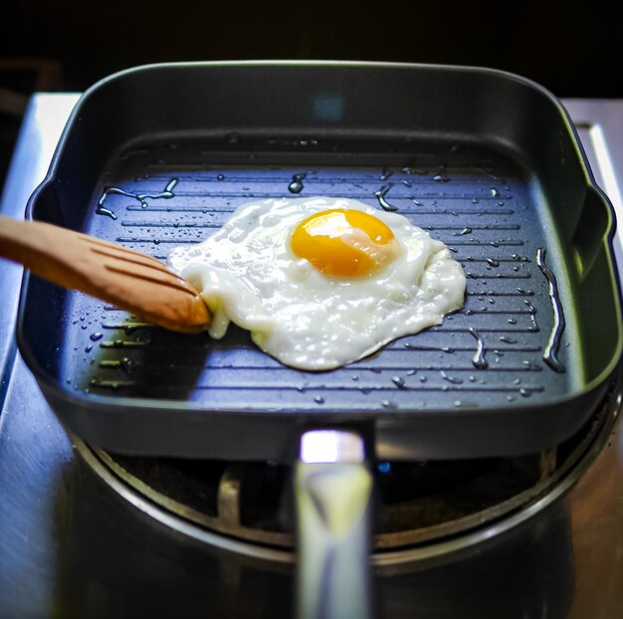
Do you think the fried egg @ (321,279) or the egg yolk @ (344,243) is bigger in real life?
fried egg
Find the distance between the fried egg @ (321,279) and the camera. Answer in mm.
481
